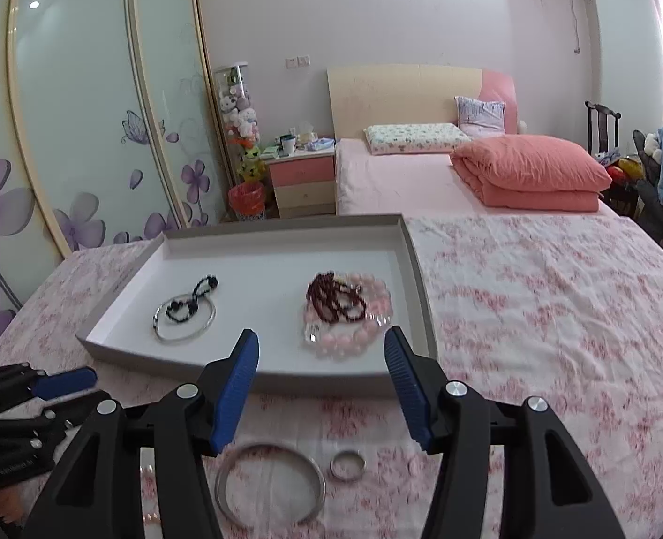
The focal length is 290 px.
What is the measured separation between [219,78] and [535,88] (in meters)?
2.558

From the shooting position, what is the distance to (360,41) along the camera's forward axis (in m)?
1.595

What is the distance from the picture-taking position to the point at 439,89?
171.1 centimetres

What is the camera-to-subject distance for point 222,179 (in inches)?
80.35

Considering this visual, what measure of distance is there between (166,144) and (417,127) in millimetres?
1582

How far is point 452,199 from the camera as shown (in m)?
1.097

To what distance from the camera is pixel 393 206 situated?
1.092 meters

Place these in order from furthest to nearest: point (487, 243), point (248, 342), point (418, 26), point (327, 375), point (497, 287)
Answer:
point (418, 26), point (487, 243), point (497, 287), point (327, 375), point (248, 342)

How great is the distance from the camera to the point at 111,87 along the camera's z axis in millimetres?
821

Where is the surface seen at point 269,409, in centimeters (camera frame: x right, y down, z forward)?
(-4.3, 9.9, 18.4)

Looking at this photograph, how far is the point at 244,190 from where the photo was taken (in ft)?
6.482

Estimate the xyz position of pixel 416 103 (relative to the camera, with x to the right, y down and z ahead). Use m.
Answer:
(0.624, -1.192, 1.789)

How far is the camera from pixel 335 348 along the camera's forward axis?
0.216m

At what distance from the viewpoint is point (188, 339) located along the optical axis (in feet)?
0.791

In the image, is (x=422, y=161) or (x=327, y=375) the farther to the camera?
(x=422, y=161)

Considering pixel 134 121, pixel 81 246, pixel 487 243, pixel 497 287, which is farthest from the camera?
pixel 134 121

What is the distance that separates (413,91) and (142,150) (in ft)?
5.882

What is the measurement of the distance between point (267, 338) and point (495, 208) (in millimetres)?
1086

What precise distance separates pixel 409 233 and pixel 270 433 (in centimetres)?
22.1

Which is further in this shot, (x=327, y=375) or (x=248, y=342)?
(x=327, y=375)

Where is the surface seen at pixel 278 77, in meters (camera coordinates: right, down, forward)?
(-0.382, -1.413, 1.765)

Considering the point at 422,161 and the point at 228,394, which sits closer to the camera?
the point at 228,394

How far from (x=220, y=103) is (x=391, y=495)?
218.6 centimetres
